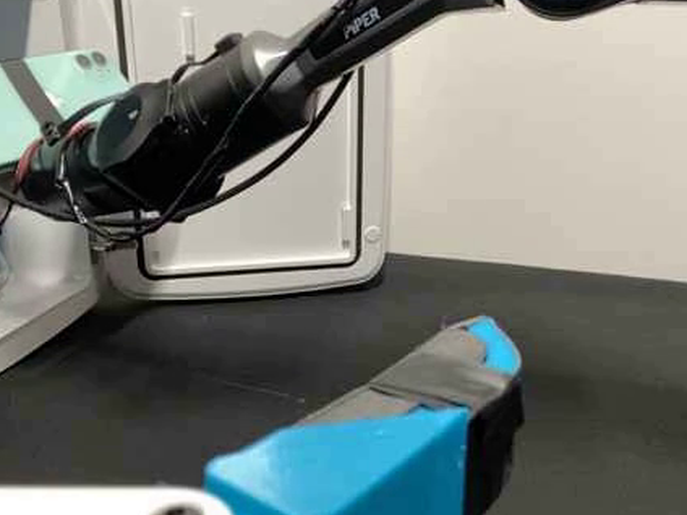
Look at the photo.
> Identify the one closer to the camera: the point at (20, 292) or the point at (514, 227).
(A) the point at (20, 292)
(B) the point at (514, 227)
A
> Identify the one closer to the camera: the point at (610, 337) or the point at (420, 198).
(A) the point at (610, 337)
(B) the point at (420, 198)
A
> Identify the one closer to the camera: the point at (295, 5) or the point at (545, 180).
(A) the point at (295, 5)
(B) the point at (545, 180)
A
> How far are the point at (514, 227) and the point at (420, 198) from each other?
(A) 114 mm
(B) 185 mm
A
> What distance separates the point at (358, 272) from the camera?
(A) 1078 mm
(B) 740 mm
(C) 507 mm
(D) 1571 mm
B
